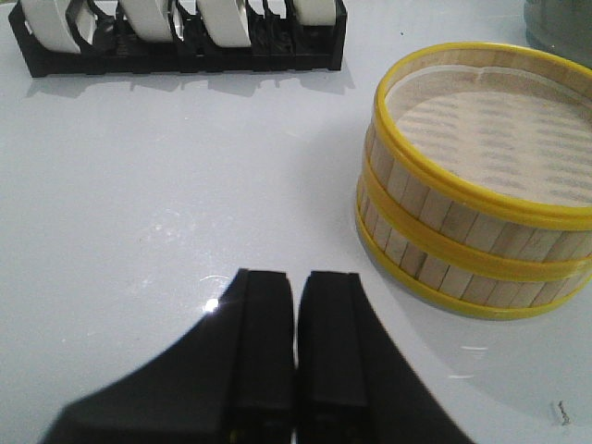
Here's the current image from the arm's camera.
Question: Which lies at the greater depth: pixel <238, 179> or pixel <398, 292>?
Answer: pixel <238, 179>

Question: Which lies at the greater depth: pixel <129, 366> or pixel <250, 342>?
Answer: pixel <129, 366>

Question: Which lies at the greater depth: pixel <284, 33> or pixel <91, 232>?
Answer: pixel <284, 33>

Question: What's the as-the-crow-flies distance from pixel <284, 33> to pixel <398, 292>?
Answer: 424 mm

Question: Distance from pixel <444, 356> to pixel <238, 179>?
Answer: 255 mm

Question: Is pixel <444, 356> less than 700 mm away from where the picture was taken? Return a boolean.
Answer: true

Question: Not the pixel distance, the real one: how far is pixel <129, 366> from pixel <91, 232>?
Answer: 139 mm

